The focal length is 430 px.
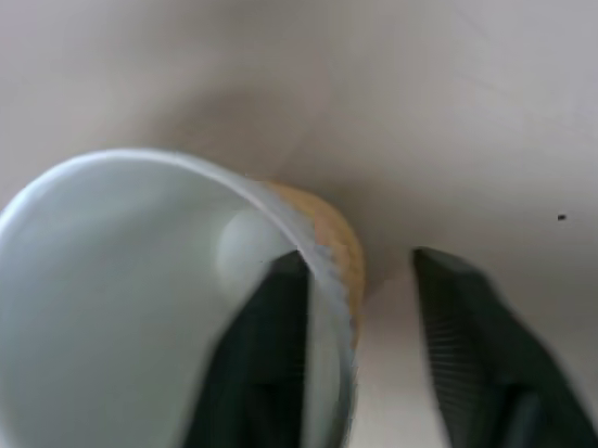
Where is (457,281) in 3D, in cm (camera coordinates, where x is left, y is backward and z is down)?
(-3.0, -8.0, 1.1)

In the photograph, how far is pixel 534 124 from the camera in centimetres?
12.7

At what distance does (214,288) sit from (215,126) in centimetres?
5.9

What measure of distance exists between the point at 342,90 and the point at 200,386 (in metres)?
0.107

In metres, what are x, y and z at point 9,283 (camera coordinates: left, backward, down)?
(0.056, -0.084, 0.012)

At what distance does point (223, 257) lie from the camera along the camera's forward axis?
0.156 meters

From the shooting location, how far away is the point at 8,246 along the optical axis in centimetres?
8.3

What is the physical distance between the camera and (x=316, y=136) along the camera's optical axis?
0.148m

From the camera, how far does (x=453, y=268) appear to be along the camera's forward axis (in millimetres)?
87

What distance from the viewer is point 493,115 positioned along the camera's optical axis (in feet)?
0.428

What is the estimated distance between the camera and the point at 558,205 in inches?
4.99

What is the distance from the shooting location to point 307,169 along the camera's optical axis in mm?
149

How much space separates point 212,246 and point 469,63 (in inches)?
4.12

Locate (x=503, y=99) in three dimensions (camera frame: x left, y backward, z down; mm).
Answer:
(-63, -129, -39)

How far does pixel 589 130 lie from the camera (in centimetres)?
12.3
